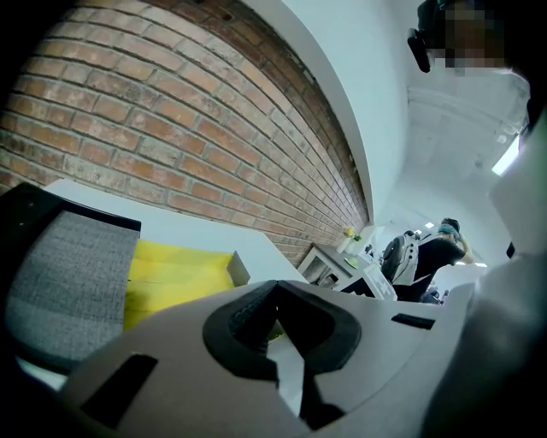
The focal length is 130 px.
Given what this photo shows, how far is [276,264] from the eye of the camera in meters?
0.429

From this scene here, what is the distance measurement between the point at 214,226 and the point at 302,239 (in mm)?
652

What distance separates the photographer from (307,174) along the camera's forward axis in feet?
2.049

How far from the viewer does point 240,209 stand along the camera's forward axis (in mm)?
502

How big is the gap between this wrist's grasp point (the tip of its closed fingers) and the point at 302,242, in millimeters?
882

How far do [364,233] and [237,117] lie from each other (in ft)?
9.155

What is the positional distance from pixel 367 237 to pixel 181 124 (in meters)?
2.924

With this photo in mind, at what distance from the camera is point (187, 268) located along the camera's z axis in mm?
211

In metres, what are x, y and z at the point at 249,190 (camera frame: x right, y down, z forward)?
(-0.094, -0.107, 0.484)

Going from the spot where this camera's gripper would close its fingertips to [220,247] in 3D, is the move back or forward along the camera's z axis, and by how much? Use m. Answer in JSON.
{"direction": "forward", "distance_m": 0.237}

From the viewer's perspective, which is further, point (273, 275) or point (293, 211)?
point (293, 211)

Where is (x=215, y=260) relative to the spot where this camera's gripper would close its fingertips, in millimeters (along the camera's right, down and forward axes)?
(-134, 38, 146)

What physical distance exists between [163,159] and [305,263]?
114.0cm

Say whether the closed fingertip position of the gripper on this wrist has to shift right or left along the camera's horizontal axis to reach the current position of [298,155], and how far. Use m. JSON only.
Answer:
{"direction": "right", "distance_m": 0.099}

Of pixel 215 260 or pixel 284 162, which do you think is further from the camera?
pixel 284 162

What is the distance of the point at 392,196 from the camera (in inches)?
78.18

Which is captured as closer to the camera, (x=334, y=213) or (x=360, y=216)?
(x=334, y=213)

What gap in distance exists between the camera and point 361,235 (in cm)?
229.9

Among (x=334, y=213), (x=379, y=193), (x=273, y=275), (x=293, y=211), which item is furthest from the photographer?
(x=379, y=193)

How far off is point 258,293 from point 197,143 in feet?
1.319

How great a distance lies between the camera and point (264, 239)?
562 mm

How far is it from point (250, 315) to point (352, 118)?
2.332 feet

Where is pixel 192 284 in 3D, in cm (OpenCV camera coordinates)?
(-14.4, 11.7, 19.0)

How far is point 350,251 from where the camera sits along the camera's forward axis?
149.9cm

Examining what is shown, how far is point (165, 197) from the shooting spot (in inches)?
12.47

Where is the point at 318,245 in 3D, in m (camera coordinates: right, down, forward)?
(0.387, 0.237, 1.093)

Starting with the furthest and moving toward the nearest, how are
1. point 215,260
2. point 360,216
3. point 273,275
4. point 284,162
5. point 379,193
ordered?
point 360,216, point 379,193, point 284,162, point 273,275, point 215,260
